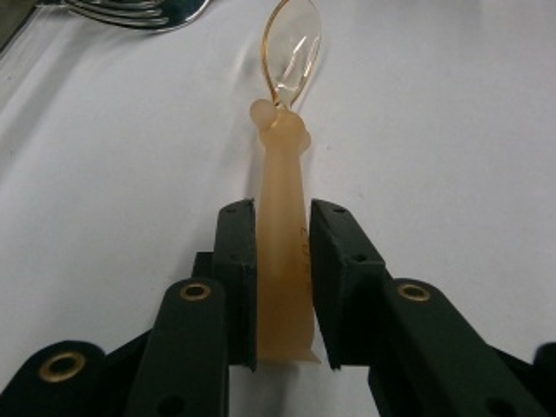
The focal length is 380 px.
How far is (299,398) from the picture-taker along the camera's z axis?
101 millimetres

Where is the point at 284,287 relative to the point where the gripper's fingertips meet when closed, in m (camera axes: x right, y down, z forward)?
(0.001, 0.010, -0.032)

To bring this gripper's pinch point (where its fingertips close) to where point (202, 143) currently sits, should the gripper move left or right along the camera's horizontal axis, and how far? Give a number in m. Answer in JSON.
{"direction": "left", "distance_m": 0.028}

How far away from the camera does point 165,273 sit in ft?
0.365

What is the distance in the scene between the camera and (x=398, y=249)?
12.5 centimetres

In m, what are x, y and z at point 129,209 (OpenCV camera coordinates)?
(-0.048, 0.000, 0.119)

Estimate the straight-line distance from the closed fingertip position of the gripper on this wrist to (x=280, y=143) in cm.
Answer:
2.7

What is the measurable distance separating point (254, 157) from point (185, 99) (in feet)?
0.124

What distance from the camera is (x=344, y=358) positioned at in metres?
0.074

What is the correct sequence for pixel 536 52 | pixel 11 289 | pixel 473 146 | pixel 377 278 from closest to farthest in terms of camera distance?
pixel 377 278, pixel 11 289, pixel 473 146, pixel 536 52

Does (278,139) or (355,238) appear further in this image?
(278,139)

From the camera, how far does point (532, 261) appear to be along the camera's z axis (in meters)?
0.129

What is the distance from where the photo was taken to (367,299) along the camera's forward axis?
0.236 feet

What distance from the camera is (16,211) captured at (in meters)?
0.114

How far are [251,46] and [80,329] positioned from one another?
126mm

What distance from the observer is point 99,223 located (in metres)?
0.115

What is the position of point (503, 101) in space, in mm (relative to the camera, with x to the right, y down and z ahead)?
(92, -44, 161)

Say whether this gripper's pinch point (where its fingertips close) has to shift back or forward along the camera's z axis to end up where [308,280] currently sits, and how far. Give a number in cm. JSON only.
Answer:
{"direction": "back", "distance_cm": 2.8}

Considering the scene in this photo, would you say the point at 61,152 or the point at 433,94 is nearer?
the point at 61,152

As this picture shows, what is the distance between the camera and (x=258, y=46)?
159 millimetres

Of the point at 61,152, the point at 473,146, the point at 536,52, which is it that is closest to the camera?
the point at 61,152

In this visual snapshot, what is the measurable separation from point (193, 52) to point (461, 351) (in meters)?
0.144

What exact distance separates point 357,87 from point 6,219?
13.6 centimetres

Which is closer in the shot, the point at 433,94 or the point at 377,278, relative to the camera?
the point at 377,278

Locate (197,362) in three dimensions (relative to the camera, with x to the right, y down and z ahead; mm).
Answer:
(-11, 21, 51)

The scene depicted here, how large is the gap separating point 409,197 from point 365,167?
18 millimetres
